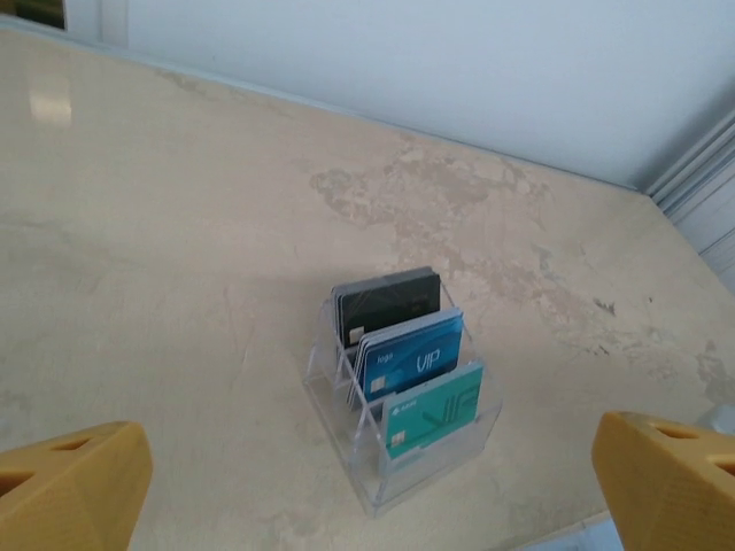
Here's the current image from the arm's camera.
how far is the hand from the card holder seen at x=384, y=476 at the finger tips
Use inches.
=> 7.4 inches
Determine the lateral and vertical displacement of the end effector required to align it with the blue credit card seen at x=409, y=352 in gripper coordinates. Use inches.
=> right 1.1 inches; down 3.9 inches
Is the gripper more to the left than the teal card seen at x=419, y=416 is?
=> yes
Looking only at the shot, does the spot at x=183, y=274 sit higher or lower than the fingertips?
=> higher
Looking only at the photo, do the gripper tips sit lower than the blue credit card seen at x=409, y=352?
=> yes
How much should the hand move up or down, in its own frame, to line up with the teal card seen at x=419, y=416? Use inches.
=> down 5.1 inches
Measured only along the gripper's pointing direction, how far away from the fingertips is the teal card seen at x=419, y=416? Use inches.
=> 5.5 inches
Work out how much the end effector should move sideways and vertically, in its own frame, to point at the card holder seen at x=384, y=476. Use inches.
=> right 0.4 inches; down 5.9 inches
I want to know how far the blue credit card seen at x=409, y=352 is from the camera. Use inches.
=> 11.2 inches
